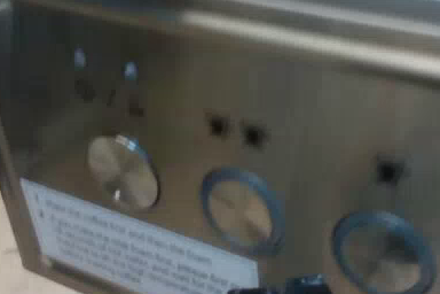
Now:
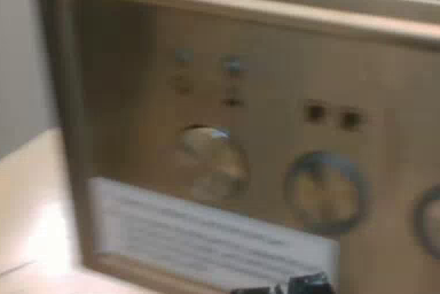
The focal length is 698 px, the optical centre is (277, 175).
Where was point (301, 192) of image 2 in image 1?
[217, 209]
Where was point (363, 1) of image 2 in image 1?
[253, 7]
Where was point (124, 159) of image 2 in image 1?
[44, 164]
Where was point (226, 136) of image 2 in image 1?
[136, 146]
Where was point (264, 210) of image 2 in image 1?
[183, 226]
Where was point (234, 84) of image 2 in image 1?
[136, 92]
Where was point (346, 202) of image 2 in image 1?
[260, 222]
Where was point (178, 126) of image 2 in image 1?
[89, 134]
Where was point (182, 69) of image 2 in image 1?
[84, 74]
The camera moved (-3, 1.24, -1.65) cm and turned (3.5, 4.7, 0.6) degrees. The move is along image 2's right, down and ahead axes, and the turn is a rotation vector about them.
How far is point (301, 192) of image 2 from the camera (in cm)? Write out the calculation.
Match in image 1: (217, 209)
Lens distortion: small
Corrected for the turn = (217, 209) rotated by (-3.5, -4.7, -0.6) degrees = (159, 253)
Parallax in x = 159 - 301 = -142 px
Pixels from centre = 159 - 277 = -118 px
Depth = (focal length * move right - pixels from centre * move ahead) / parallax = (698 * (-3) - (-118) * (-1.65)) / (-142) = (-2094 - 194.7) / (-142) = -2288.7 / (-142) = 16.1 cm
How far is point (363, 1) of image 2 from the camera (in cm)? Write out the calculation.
Match in image 1: (253, 7)
Lens distortion: small
Corrected for the turn = (253, 7) rotated by (-3.5, -4.7, -0.6) degrees = (195, 51)
Parallax in x = 195 - 363 = -168 px
Pixels from centre = 195 - 277 = -82 px
Depth = (focal length * move right - pixels from centre * move ahead) / parallax = (698 * (-3) - (-82) * (-1.65)) / (-168) = (-2094 - 135.3) / (-168) = -2229.3 / (-168) = 13.3 cm
